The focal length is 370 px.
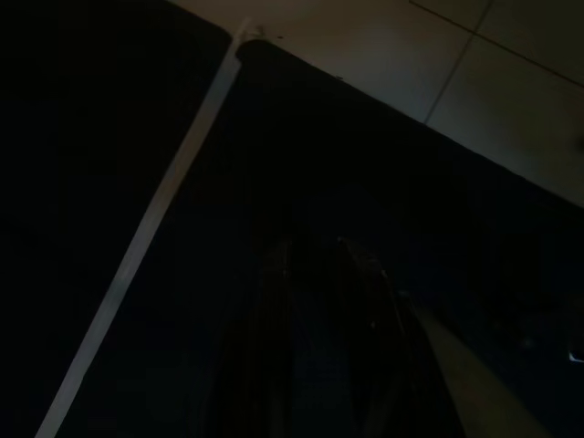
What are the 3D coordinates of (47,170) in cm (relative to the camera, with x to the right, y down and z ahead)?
(-45.2, -9.5, 66.7)

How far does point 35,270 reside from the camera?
2.192ft

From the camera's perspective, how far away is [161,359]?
662 mm

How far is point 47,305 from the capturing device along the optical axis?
66.7cm

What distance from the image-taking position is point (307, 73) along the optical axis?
2.109 feet

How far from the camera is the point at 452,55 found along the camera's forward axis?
0.638 m

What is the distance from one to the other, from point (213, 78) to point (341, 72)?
228 mm

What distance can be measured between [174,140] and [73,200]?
220 mm

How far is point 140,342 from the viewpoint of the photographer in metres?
0.663

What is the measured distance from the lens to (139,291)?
663 mm

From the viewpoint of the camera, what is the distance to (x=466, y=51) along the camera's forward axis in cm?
63.7

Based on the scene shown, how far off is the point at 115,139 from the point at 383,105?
487mm

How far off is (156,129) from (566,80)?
729mm

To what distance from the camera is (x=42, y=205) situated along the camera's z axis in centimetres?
66.8

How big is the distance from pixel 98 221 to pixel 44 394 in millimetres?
335

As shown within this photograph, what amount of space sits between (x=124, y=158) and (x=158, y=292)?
252mm

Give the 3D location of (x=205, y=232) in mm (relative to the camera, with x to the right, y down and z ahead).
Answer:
(-156, 20, 657)

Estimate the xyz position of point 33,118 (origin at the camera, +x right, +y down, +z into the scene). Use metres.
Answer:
(-0.480, -0.191, 0.666)
